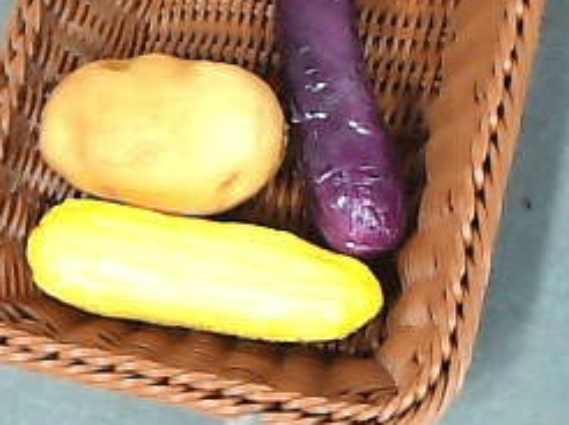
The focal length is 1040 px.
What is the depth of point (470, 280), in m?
0.341
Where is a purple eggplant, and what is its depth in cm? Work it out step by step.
Position in the image: (355, 181)
Edge pixels: (283, 70), (362, 52)
Apparent size = sqrt((362 - 283)^2 + (70 - 52)^2) = 81 px
True size: about 3.0 cm
Depth = focal length * true size / apparent size = 1040 * 3.0 / 81 = 38.5 cm
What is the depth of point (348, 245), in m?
0.373
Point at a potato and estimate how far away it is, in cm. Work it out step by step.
Position in the image: (163, 135)
Edge pixels: (42, 115), (282, 150)
Apparent size = sqrt((282 - 42)^2 + (150 - 115)^2) = 243 px
True size: about 8.8 cm
Depth = focal length * true size / apparent size = 1040 * 8.8 / 243 = 37.7 cm
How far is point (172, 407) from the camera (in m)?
0.416
